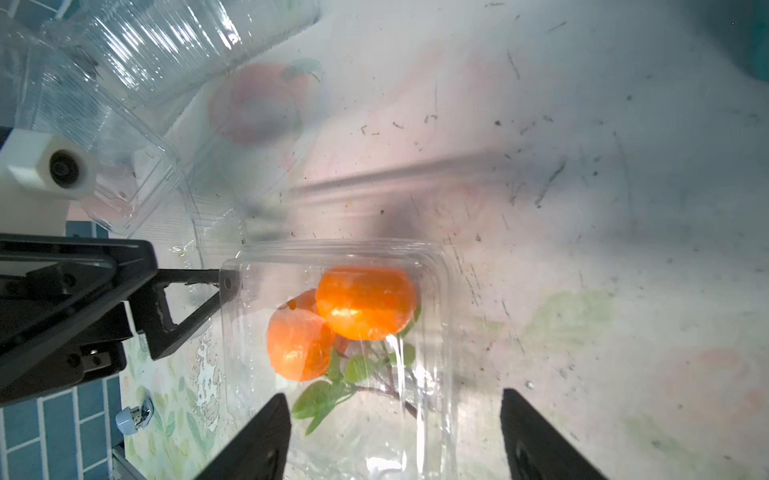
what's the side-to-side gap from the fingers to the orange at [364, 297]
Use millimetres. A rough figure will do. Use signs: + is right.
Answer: -15
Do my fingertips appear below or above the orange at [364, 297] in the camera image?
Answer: below
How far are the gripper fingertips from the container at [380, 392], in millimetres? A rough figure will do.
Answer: 134
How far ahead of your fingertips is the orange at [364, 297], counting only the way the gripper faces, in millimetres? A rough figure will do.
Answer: 70
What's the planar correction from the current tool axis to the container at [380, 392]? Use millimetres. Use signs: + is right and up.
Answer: (-7, -105)
